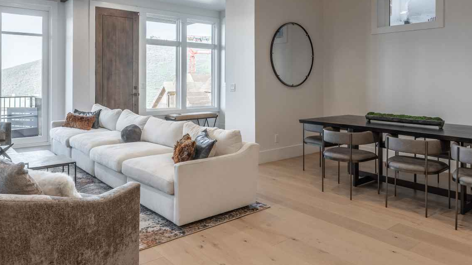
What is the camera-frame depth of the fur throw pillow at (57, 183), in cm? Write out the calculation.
Edge pixels: (29, 170), (80, 197)
Real size across the view: about 32.2 cm
Apparent size = sqrt((80 - 29)^2 + (197 - 170)^2) = 58 px
Focal length: about 380 px
Depth = focal length * real size / apparent size = 380 * 32.2 / 58 = 211.0 cm
